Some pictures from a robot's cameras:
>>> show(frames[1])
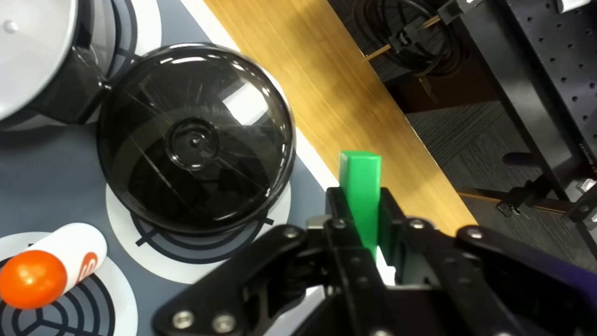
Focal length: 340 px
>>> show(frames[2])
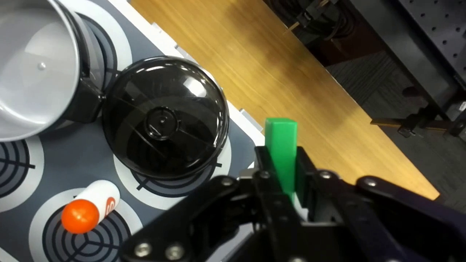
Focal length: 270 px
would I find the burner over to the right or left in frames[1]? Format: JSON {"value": "left"}
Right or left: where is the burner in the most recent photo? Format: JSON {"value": "left"}
